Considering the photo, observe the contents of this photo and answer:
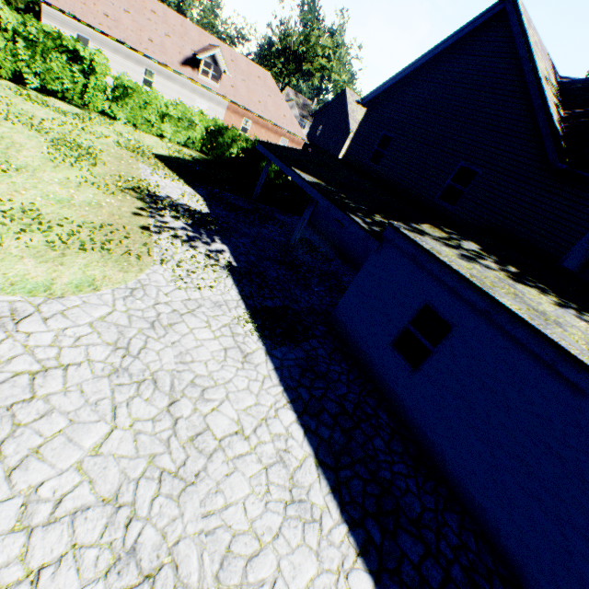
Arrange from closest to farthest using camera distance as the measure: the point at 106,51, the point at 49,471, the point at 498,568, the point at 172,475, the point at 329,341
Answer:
1. the point at 49,471
2. the point at 172,475
3. the point at 498,568
4. the point at 329,341
5. the point at 106,51

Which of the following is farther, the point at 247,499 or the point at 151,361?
the point at 151,361

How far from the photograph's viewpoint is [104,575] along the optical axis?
296 centimetres

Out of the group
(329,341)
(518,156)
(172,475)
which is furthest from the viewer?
(518,156)

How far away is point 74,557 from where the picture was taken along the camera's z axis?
2967 mm

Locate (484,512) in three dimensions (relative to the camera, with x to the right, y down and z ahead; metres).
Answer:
(3.51, 4.02, 5.45)

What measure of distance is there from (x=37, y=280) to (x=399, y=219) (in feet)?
32.2

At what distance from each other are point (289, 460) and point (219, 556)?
1638mm

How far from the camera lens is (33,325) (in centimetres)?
476

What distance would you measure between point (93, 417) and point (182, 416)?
3.91 ft

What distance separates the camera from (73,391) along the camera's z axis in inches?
166

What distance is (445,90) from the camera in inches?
488

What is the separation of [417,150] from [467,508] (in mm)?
13149

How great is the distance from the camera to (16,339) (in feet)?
14.6

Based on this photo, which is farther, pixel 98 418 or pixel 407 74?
pixel 407 74

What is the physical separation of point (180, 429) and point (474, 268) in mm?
6666

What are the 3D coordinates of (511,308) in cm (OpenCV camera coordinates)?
(393, 26, 534)

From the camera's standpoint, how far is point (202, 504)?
12.5 ft

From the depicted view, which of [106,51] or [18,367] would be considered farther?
[106,51]

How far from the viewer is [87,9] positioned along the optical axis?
23.8 m

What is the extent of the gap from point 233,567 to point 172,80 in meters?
35.8

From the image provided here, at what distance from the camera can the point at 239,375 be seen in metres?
5.84

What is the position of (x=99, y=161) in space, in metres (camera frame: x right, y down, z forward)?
(-7.49, -5.12, 11.34)
